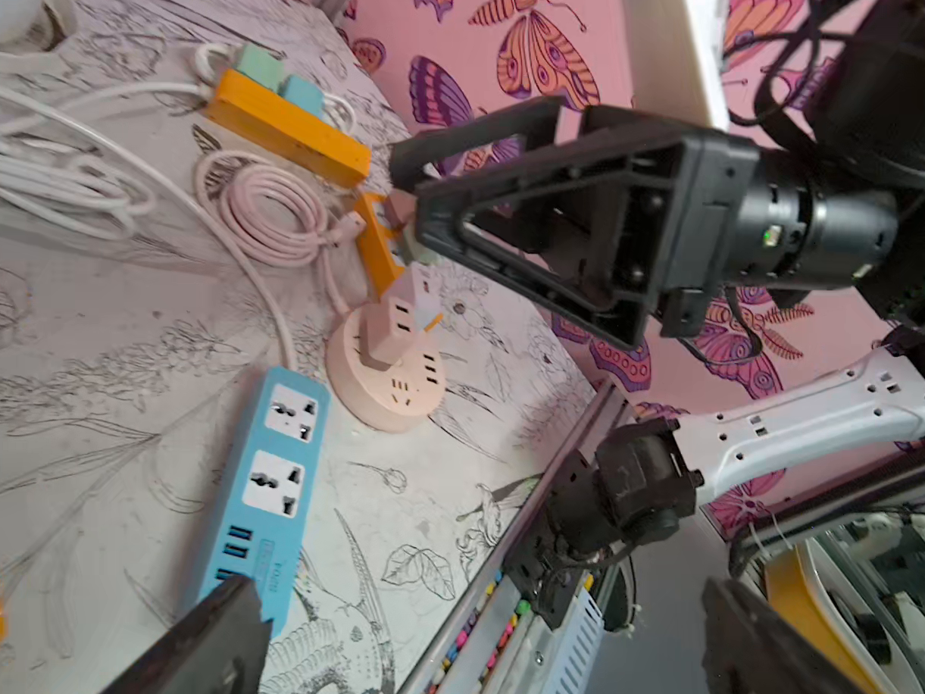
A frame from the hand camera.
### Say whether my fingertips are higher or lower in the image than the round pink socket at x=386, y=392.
In the image, the fingertips appear lower than the round pink socket at x=386, y=392.

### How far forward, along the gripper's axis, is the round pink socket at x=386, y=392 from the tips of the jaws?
It's 282mm.

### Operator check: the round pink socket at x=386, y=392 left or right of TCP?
For the round pink socket at x=386, y=392, it's left.

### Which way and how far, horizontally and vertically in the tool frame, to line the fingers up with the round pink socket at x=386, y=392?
You'd move 82mm to the left and 150mm down.

